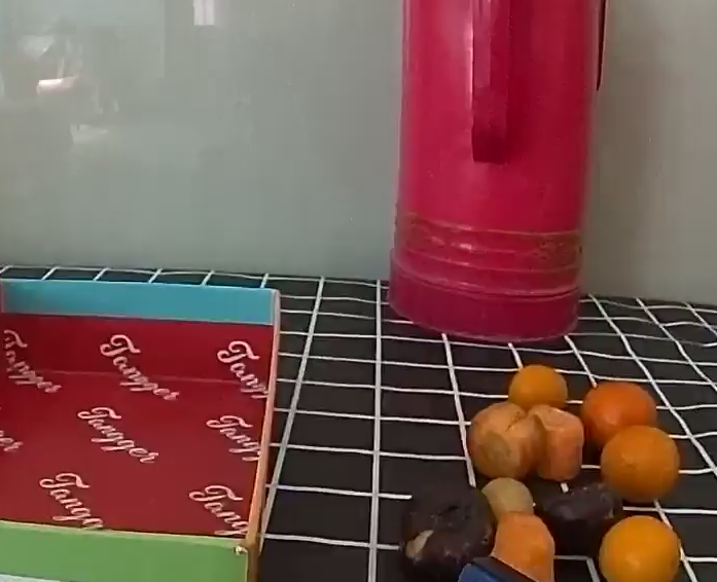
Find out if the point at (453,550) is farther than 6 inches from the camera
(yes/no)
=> Yes.
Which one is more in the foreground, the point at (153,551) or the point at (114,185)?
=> point at (153,551)
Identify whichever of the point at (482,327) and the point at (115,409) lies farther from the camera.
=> point at (482,327)
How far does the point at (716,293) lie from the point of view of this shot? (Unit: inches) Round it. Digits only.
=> 26
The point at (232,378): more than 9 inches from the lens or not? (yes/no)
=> Yes.
